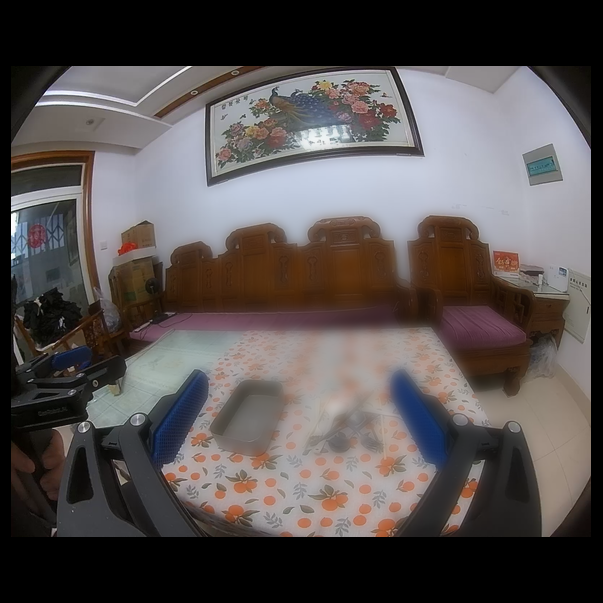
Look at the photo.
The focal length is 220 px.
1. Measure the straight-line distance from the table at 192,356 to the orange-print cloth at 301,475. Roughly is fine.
70 cm.
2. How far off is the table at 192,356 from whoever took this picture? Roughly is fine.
85 cm.
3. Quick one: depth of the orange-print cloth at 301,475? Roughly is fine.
33 cm.
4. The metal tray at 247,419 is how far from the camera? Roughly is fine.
49 cm.
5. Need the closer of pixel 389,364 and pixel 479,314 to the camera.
Pixel 389,364.
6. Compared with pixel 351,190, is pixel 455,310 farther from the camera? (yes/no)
No.
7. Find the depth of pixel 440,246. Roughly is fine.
133 cm.
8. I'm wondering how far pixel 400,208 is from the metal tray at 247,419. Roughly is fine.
159 cm.
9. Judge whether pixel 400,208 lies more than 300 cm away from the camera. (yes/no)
No.
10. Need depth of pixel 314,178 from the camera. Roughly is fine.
147 cm.
